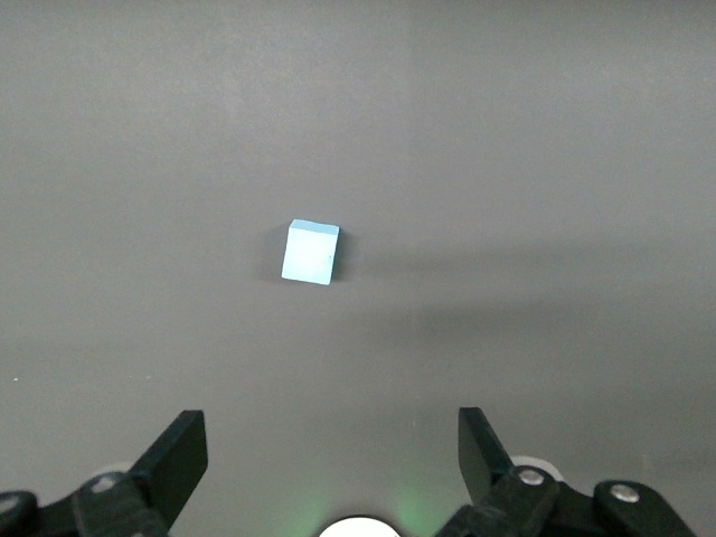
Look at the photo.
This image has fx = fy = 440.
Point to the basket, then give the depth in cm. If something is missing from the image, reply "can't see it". can't see it
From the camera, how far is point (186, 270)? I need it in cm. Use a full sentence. Point (186, 270) sits 57.3 cm from the camera.
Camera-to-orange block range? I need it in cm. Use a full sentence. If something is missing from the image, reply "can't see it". can't see it
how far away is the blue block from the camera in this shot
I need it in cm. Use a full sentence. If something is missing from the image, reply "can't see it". From the lens, the blue block is about 51.2 cm away.
